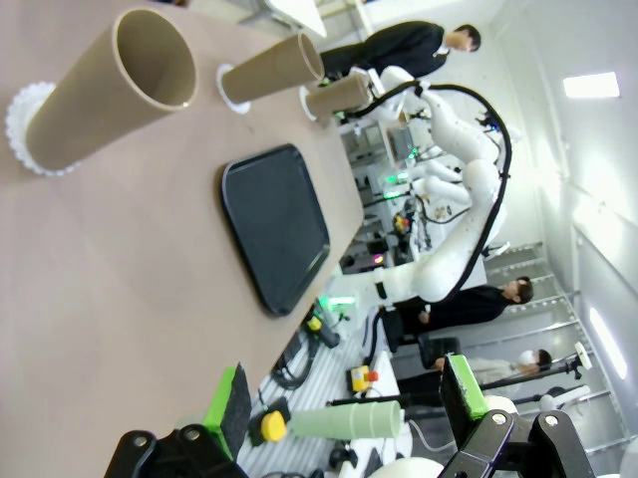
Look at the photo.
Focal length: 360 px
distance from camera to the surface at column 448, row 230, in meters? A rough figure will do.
roughly 2.60 meters
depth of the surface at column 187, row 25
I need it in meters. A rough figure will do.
roughly 0.50 meters
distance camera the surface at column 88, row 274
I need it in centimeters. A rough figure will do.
roughly 29 centimeters
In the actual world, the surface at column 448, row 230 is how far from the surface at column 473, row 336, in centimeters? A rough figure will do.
roughly 187 centimeters
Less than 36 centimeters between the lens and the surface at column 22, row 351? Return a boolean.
true
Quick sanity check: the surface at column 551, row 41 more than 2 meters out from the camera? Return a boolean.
true
